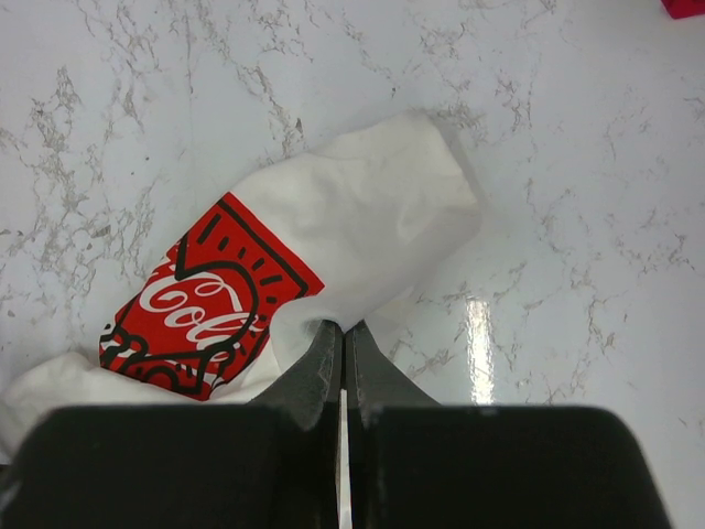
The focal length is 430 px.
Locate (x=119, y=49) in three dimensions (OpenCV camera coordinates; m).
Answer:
(-0.244, -0.228, 0.450)

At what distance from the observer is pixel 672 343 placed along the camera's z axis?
1.129 feet

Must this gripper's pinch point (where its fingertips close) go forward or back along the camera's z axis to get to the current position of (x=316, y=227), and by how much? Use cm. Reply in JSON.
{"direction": "forward", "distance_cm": 23.4}

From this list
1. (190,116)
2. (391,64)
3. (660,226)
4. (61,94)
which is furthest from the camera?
(61,94)

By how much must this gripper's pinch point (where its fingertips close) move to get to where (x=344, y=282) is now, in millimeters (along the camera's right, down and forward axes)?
(-3, -6, 229)

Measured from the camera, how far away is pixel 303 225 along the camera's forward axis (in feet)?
1.263

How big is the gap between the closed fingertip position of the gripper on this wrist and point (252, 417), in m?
0.116

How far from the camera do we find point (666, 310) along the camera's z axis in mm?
345

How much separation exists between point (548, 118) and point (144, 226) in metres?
0.397

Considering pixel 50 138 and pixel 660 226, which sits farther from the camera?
pixel 50 138

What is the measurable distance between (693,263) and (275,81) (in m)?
0.396

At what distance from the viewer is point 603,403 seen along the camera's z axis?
13.96 inches

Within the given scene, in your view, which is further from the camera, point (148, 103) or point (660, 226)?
point (148, 103)

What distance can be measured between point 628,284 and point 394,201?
0.204m

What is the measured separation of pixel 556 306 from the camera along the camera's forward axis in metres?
0.361

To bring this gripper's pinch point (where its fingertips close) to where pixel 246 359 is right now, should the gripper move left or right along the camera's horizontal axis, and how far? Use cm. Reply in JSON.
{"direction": "left", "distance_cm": 9.5}

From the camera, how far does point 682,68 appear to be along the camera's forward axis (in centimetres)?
34.3

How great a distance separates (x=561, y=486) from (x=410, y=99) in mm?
395

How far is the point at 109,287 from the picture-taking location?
1.478 ft

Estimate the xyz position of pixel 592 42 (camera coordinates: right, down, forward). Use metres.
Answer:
(0.202, -0.187, 0.357)

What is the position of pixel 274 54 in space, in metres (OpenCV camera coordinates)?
(-0.073, -0.204, 0.414)

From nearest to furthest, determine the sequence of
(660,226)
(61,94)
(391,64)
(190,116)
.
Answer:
(660,226) < (391,64) < (190,116) < (61,94)

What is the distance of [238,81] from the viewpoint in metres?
0.422

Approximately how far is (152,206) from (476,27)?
0.354m

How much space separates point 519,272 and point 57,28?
0.543 meters

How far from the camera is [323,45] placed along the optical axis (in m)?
0.404

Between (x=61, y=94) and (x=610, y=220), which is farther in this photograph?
(x=61, y=94)
